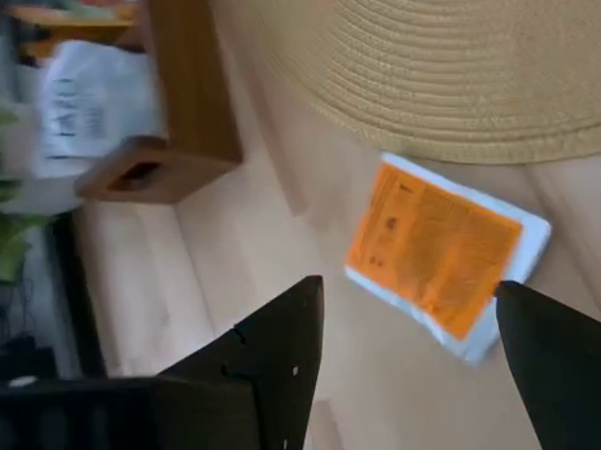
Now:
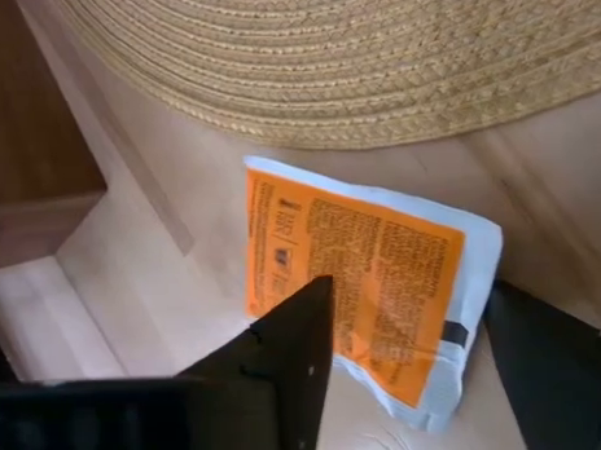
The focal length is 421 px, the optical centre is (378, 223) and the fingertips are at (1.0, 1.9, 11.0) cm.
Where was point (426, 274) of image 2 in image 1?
[492, 249]
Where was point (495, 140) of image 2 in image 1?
[540, 171]
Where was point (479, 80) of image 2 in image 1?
[538, 134]
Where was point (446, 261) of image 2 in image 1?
[507, 242]
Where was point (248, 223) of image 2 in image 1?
[371, 197]
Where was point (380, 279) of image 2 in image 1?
[459, 248]
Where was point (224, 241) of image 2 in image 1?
[332, 210]
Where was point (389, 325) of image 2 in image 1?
[456, 281]
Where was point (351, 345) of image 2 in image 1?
[424, 294]
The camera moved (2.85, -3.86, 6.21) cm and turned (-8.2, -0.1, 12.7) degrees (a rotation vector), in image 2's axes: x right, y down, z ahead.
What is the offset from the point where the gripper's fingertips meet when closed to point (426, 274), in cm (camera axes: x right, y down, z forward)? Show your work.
In image 1: (492, 249)
Lens distortion: small
Without the rotation = (492, 249) rotated by (8.2, 0.1, -12.7) degrees = (490, 163)
Disparity in y = 163 − 274 = -111 px
Pixels from centre = 163 − 223 = -60 px
Depth = (focal length × move down − pixels from centre × move ahead) ÷ disparity = (421 × (-3.86) − (-60) × 6.21) ÷ (-111) = (-1625.06 − (-372.6)) ÷ (-111) = -1252.46 ÷ (-111) = 11.3 cm
Right of the camera = (x − centre x) × depth ÷ focal length = (426 − 378) × 11.3 ÷ 421 = 1.3 cm
Down from the camera = (y − centre y) × depth ÷ focal length = (274 − 223) × 11.3 ÷ 421 = 1.4 cm
Offset = (right, down, depth) − fingertips = (1.3, 1.4, 11.3) − (1.0, 1.9, 11.0) = (0.3, -0.5, 0.3) cm
Between the fingers? maybe
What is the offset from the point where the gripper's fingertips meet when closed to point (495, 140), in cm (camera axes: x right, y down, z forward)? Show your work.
In image 1: (540, 171)
Lens distortion: small
Without the rotation = (540, 171) rotated by (8.2, 0.1, -12.7) degrees = (524, 73)
Disparity in y = 73 − 140 = -67 px
Pixels from centre = 73 − 223 = -150 px
Depth = (focal length × move down − pixels from centre × move ahead) ÷ disparity = (421 × (-3.86) − (-150) × 6.21) ÷ (-67) = (-1625.06 − (-931.5)) ÷ (-67) = -693.56 ÷ (-67) = 10.4 cm
Right of the camera = (x − centre x) × depth ÷ focal length = (495 − 378) × 10.4 ÷ 421 = 2.9 cm
Down from the camera = (y − centre y) × depth ÷ focal length = (140 − 223) × 10.4 ÷ 421 = -2.1 cm
Offset = (right, down, depth) − fingertips = (2.9, -2.1, 10.4) − (1.0, 1.9, 11.0) = (1.9, -4.0, -0.6) cm
Between the fingers? no
